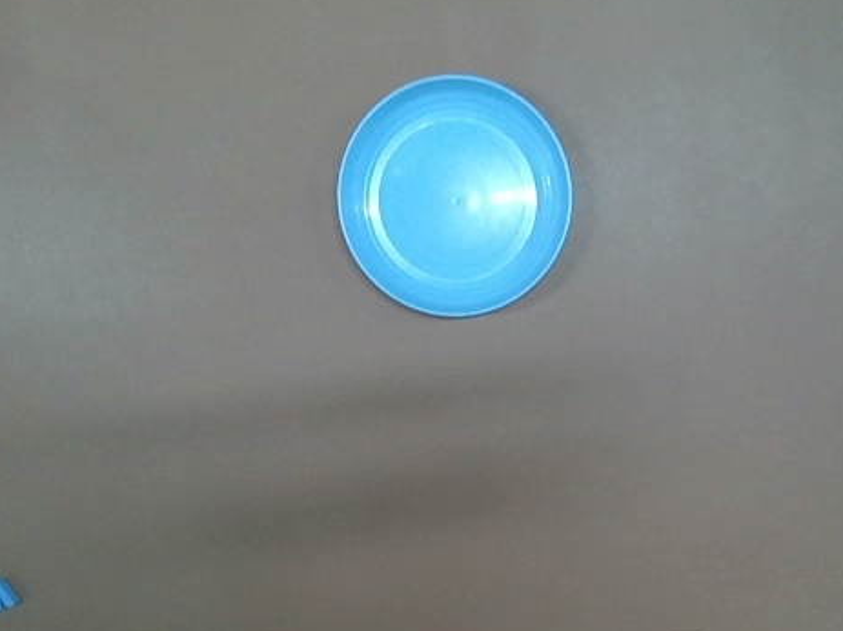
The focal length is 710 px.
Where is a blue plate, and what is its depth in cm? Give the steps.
Pixel: (456, 175)
Endpoints: (454, 77), (454, 315)
Size in pixels = 315 - 77 = 238 px
Real size ≈ 19.7 cm
Depth = focal length * real size / size in pixels = 710 * 19.7 / 238 = 58.8 cm
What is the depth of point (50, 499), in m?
0.680
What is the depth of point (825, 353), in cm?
62.5
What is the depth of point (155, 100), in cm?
60.5
